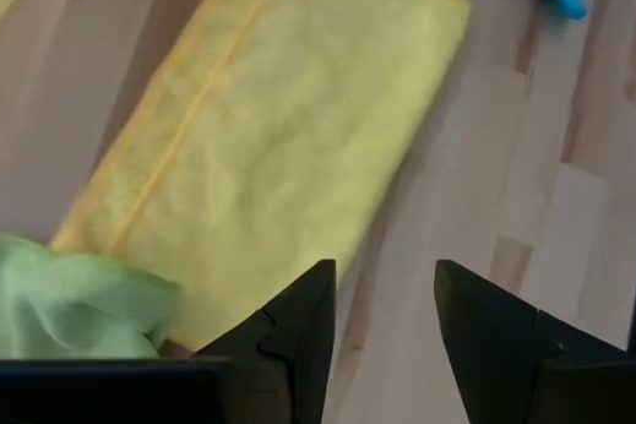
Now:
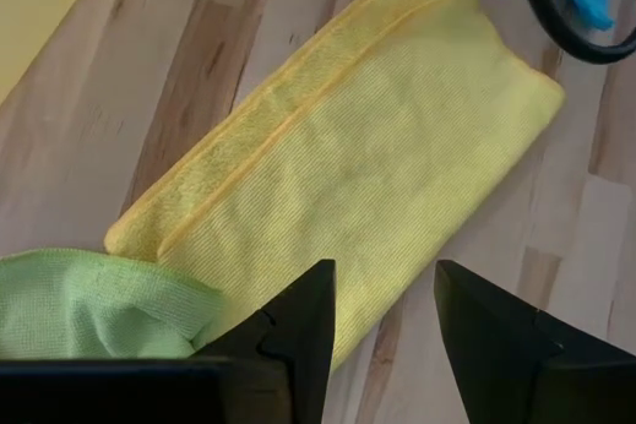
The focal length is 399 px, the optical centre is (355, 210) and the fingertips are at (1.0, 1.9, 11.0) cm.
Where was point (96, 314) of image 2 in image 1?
[40, 308]
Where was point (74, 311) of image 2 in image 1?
[15, 306]
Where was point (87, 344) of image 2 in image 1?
[34, 340]
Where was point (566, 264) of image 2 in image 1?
[537, 252]
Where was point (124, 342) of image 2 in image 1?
[74, 337]
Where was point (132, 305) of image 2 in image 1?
[79, 300]
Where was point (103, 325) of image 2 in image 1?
[49, 319]
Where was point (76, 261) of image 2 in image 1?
[13, 253]
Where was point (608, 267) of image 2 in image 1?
[579, 256]
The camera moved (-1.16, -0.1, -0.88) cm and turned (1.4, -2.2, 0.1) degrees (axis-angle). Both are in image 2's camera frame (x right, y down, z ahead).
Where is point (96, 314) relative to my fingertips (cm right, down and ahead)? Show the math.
In image 1: (40, 308)
Lens distortion: small
Corrected for the turn = (40, 308) rotated by (-1.4, 2.2, -0.1) degrees = (62, 316)
Disparity in x = 62 - 96 = -34 px
Pixels from centre = 62 - 355 = -293 px
Depth = (focal length × move right - pixels from centre × move ahead) / disparity = (399 × (-1.16) - (-293) × (-0.88)) / (-34) = (-462.84 - 257.84) / (-34) = -720.68 / (-34) = 21.2 cm
Right of the camera ≈ -14.0 cm
Down from the camera ≈ 5.6 cm
Offset = (right, down, depth) - fingertips = (-14.0, 5.6, 21.2) - (1.0, 1.9, 11.0) = (-15.0, 3.7, 10.2) cm
Between the fingers? no
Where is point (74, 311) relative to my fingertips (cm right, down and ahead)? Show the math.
In image 1: (15, 306)
Lens distortion: small
Corrected for the turn = (15, 306) rotated by (-1.4, 2.2, -0.1) degrees = (39, 314)
Disparity in x = 39 - 74 = -35 px
Pixels from centre = 39 - 355 = -316 px
Depth = (focal length × move right - pixels from centre × move ahead) / disparity = (399 × (-1.16) - (-316) × (-0.88)) / (-35) = (-462.84 - 278.08) / (-35) = -740.92 / (-35) = 21.2 cm
Right of the camera ≈ -15.2 cm
Down from the camera ≈ 5.5 cm
Offset = (right, down, depth) - fingertips = (-15.2, 5.5, 21.2) - (1.0, 1.9, 11.0) = (-16.2, 3.6, 10.2) cm
Between the fingers? no
